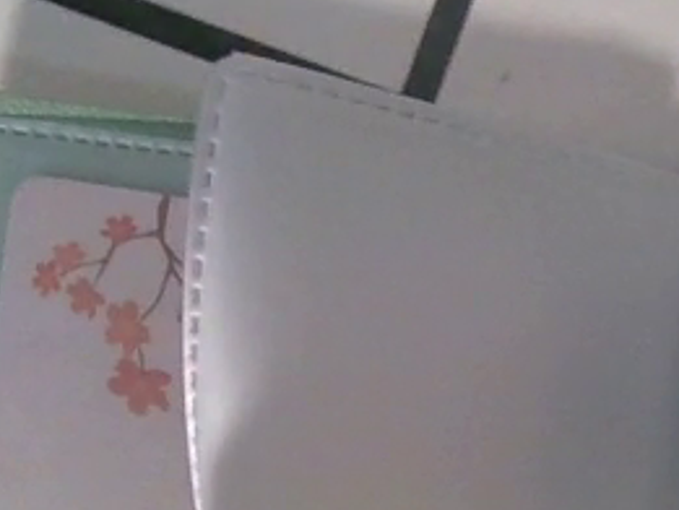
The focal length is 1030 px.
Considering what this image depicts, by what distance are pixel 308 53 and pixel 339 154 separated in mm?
29

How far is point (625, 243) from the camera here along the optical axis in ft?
0.323

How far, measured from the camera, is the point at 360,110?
0.094m

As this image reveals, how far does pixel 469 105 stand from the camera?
0.380ft

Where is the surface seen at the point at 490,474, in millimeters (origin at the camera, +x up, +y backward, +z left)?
(-20, -93, -14)

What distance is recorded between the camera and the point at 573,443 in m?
0.095

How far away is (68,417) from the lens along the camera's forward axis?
0.118m

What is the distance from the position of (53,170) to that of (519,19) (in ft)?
0.177

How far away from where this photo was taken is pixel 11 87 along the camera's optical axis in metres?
0.122

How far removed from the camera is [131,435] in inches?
4.57

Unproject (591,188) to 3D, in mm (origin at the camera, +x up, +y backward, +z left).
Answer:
(6, -98, -24)

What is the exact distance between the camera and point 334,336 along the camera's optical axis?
0.303ft

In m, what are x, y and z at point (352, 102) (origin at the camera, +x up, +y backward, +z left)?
(0.013, -0.094, -0.001)

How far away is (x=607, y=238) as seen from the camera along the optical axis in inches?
3.84

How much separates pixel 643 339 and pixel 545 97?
31 millimetres

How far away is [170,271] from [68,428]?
0.068 ft
